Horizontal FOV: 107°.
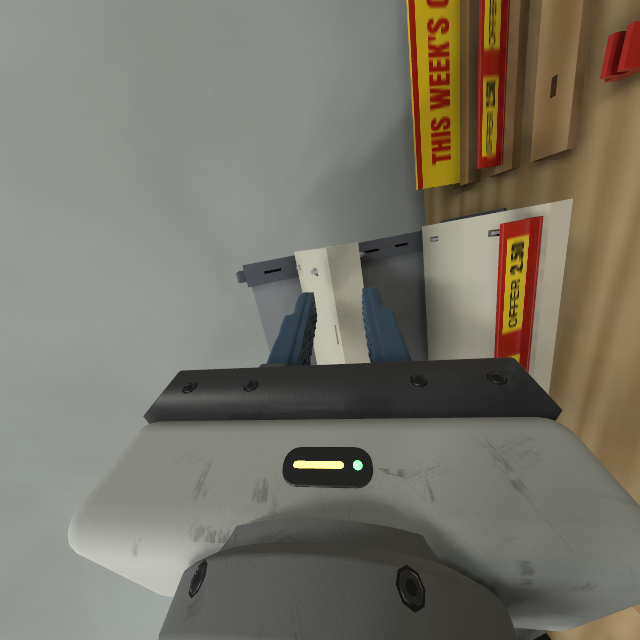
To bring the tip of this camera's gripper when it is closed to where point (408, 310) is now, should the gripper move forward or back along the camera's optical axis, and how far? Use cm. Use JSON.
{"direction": "forward", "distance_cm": 23.9}

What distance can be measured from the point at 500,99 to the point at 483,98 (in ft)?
0.093

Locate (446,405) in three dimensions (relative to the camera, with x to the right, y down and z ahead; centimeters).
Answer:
(3.2, 2.2, 6.0)

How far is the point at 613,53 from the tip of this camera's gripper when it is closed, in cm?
34.4

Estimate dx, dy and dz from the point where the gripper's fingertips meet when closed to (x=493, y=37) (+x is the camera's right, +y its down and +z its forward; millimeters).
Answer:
(209, -349, 140)

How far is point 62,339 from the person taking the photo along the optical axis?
45.6 centimetres

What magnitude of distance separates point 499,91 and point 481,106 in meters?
0.032

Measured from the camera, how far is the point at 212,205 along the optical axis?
0.455m

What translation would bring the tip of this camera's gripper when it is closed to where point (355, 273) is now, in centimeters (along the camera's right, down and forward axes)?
(1.3, -2.3, 1.3)

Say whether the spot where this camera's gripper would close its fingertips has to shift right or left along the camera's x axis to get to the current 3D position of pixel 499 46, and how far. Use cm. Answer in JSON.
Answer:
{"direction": "right", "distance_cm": 22.0}

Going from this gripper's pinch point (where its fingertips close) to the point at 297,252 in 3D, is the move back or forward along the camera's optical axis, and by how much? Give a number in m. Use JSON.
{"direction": "forward", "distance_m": 0.134}

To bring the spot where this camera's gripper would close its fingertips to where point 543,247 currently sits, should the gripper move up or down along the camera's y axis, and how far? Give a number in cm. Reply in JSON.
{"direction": "up", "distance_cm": 5.3}

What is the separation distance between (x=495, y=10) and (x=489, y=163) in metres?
0.168

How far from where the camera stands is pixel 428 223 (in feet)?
1.783

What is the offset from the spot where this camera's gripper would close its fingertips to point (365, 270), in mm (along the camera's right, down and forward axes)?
(57, -65, 204)

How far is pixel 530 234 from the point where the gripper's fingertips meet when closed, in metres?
0.197

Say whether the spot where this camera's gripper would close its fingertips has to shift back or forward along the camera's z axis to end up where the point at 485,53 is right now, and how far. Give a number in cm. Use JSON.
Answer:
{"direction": "forward", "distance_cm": 14.3}

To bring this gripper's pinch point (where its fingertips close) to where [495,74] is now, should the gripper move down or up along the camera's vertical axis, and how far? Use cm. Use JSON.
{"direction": "up", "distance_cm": 31.5}

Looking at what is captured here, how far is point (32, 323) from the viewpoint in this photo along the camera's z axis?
43.9 cm

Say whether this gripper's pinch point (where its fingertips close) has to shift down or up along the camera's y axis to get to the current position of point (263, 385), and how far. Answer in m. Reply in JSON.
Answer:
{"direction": "down", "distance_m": 0.032}
